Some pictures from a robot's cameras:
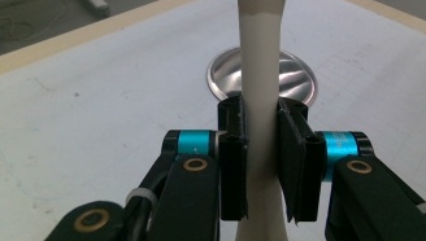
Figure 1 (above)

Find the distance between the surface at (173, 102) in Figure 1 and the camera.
Relative to the camera, the surface at (173, 102) in Figure 1 sits at a depth of 0.340 m.
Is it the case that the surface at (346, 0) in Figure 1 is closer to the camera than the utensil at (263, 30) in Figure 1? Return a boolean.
False
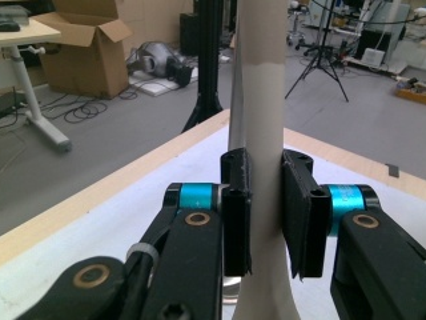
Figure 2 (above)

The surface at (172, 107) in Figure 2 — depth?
The surface at (172, 107) in Figure 2 has a depth from the camera of 2.181 m.
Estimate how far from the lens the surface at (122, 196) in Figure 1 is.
The scene depth at the surface at (122, 196) in Figure 1 is 0.261 m.
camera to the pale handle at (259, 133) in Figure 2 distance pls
The pale handle at (259, 133) in Figure 2 has a depth from the camera of 0.085 m.
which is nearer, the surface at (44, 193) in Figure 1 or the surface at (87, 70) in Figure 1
The nearer to the camera, of the surface at (44, 193) in Figure 1 and the surface at (87, 70) in Figure 1, is the surface at (44, 193) in Figure 1.
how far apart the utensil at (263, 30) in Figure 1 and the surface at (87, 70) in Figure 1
The utensil at (263, 30) in Figure 1 and the surface at (87, 70) in Figure 1 sit about 0.339 m from each other.
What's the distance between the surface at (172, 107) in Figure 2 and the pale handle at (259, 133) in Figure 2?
Measured point to point, the surface at (172, 107) in Figure 2 and the pale handle at (259, 133) in Figure 2 are 2.154 m apart.
